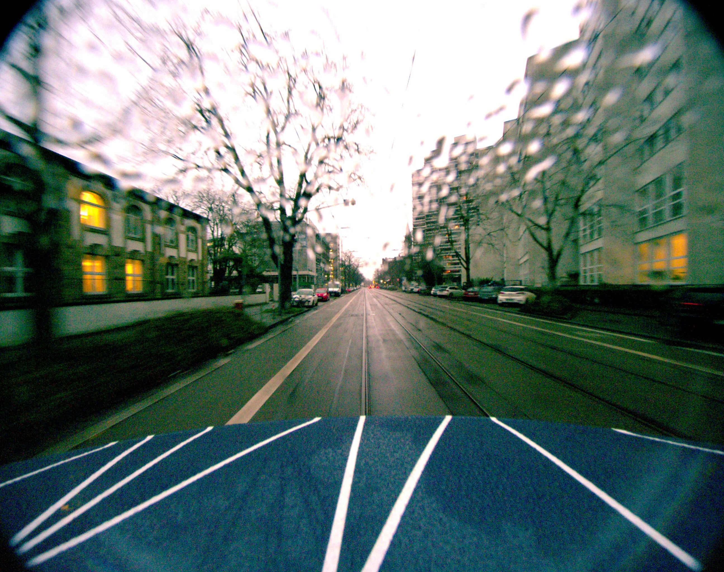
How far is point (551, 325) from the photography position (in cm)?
1047

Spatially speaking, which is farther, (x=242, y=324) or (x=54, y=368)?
(x=242, y=324)

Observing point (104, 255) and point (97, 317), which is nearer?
point (97, 317)

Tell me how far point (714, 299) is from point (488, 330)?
5520mm

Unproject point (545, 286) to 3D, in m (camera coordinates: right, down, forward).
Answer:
(19.19, -0.28, 26.78)

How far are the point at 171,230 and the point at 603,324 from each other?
2757 centimetres

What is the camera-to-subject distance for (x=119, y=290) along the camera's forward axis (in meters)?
15.5

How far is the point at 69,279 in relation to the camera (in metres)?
12.8

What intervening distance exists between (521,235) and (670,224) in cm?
2234

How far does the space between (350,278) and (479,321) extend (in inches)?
2704

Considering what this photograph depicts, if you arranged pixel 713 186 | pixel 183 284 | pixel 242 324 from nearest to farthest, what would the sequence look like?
1. pixel 242 324
2. pixel 713 186
3. pixel 183 284

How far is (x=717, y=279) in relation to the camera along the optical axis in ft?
42.3

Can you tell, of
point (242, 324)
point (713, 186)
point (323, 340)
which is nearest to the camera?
point (323, 340)

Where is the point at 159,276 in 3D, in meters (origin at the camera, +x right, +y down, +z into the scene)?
(-14.72, -0.92, 18.38)

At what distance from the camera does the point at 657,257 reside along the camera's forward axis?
58.2 feet

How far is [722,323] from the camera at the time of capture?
6592 mm

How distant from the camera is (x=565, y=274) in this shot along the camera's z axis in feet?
85.3

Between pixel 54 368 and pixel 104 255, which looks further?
pixel 104 255

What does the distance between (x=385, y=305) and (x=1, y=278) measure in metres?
20.0

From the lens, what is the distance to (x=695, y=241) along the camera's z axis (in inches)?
520

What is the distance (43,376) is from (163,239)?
18.9 meters

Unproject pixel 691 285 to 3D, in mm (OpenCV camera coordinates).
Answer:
(17209, -195, 13324)

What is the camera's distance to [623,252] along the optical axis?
1852cm
